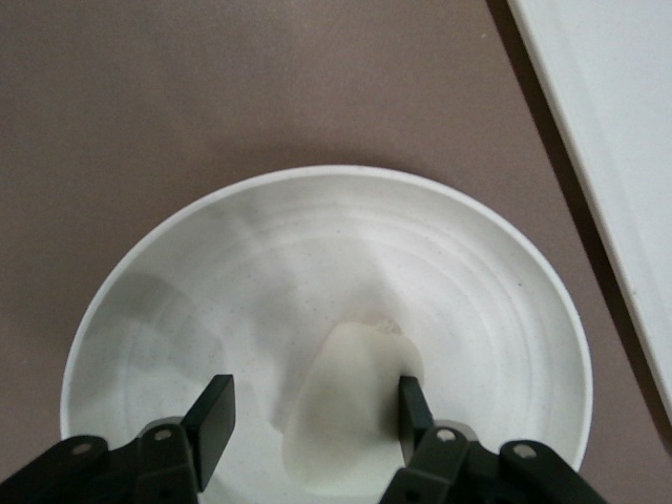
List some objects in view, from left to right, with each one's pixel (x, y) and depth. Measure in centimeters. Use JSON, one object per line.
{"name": "white plate", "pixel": [248, 280], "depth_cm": 15.6}
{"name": "white oval object", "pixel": [340, 432], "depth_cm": 15.3}

